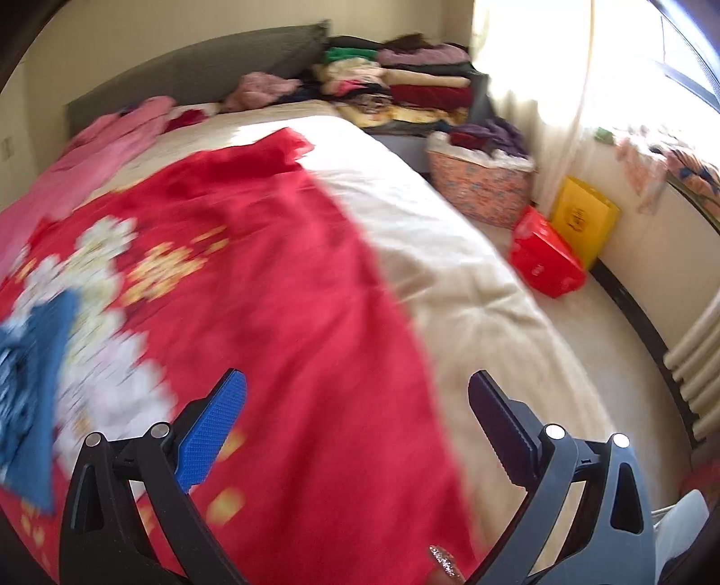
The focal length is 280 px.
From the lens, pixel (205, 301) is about 7.2 in away.
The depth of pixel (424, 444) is 5.1 in.
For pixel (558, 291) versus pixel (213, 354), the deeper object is pixel (558, 291).
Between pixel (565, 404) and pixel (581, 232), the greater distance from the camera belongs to pixel (581, 232).
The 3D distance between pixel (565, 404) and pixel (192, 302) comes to 11.1 in.
